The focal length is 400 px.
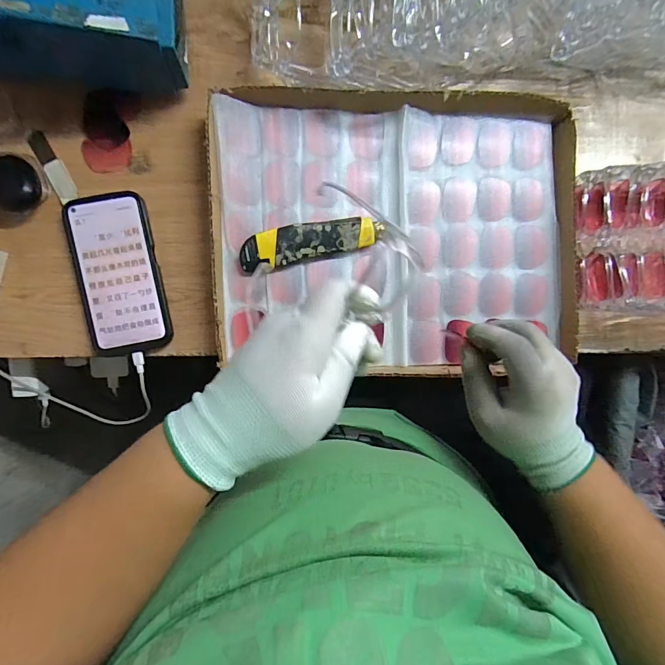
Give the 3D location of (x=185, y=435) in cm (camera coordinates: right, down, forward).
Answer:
(-8.6, 6.0, 23.3)

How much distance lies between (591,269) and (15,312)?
627 millimetres

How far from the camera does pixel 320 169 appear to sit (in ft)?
1.40

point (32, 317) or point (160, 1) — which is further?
point (32, 317)

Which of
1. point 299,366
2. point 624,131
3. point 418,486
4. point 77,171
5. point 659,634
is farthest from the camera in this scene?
point 624,131

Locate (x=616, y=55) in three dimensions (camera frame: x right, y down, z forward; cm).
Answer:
(31.8, -31.0, 44.6)

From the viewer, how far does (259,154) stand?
425 mm

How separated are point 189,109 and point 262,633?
464mm

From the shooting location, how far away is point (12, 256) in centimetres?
42.5

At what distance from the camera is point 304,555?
0.773 feet

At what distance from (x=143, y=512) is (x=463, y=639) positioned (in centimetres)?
19.5

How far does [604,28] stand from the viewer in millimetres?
396

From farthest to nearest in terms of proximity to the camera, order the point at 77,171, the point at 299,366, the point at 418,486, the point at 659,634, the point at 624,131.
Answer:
the point at 624,131 → the point at 77,171 → the point at 659,634 → the point at 418,486 → the point at 299,366

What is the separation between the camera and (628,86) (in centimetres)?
47.6

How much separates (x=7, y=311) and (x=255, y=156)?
312 mm

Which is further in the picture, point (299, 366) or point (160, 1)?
point (160, 1)

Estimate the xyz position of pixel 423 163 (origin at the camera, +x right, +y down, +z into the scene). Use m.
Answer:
(0.100, -0.186, 0.439)

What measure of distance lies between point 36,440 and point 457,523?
0.79 meters

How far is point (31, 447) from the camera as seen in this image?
2.400 feet

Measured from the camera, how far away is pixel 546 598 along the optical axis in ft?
0.80

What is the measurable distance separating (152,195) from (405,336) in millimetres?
318

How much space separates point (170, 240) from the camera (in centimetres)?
43.7

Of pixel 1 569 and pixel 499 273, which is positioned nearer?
pixel 1 569
